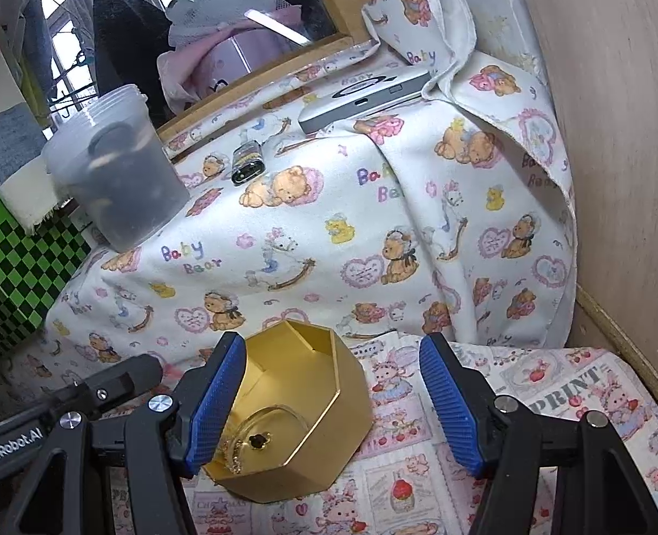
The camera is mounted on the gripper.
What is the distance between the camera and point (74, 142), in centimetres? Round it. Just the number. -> 16
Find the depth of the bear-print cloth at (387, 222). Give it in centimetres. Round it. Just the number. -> 20
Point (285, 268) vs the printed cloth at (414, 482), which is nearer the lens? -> printed cloth at (414, 482)
